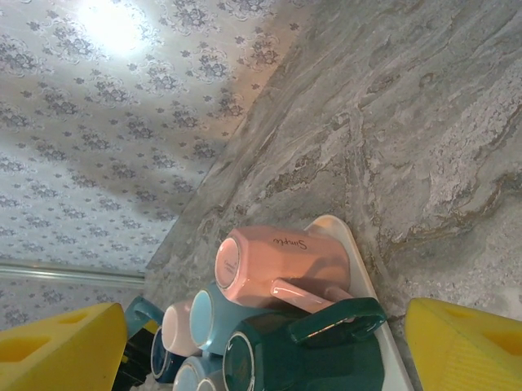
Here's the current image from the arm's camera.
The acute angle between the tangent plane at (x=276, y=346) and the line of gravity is 21 deg.
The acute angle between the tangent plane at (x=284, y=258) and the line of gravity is 10 deg.
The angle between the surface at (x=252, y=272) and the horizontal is 64 deg.
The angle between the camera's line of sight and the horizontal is 30 deg.
